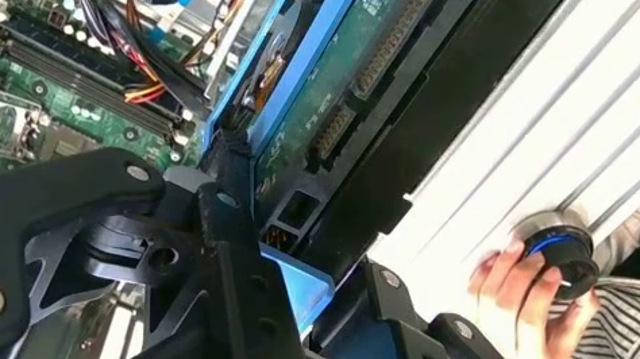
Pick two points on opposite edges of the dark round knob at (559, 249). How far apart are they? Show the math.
Physical size ≈ 7.6 cm
Edge pixels: (533, 214), (589, 288)
Size in pixels = √((589 − 533)² + (288 − 214)²) = 93 px
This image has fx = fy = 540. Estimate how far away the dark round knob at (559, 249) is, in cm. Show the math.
Depth = focal length × physical size ÷ size in pixels = 540 × 7.6 ÷ 93 = 44.1 cm
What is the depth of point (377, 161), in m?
0.11
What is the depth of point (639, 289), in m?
0.64
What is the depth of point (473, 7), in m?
0.10
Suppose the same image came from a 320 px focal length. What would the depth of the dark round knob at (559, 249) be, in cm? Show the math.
Depth = focal length × physical size ÷ size in pixels = 320 × 7.6 ÷ 93 = 26.2 cm
